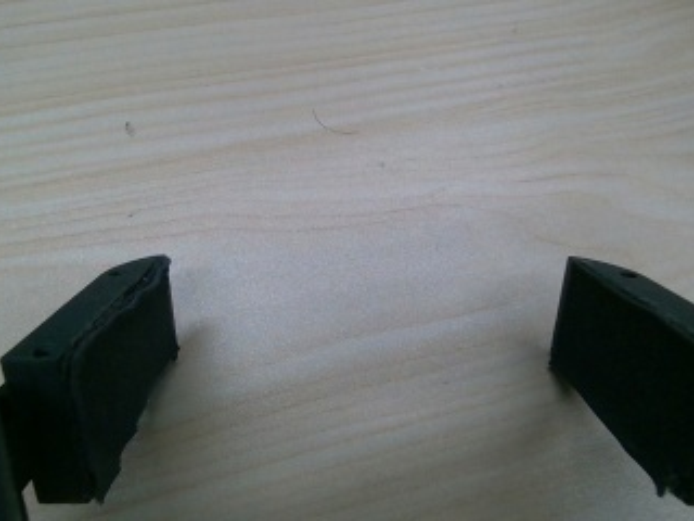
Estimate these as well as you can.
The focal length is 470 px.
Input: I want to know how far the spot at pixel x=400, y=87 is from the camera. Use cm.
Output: roughly 13.8 cm
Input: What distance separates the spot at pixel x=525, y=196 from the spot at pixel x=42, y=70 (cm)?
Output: roughly 14.1 cm
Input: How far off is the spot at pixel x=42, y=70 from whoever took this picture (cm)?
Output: roughly 13.4 cm
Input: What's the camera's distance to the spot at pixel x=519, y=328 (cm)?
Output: roughly 10.4 cm
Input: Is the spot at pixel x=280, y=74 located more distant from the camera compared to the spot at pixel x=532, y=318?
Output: yes
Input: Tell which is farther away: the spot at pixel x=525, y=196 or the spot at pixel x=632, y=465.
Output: the spot at pixel x=525, y=196
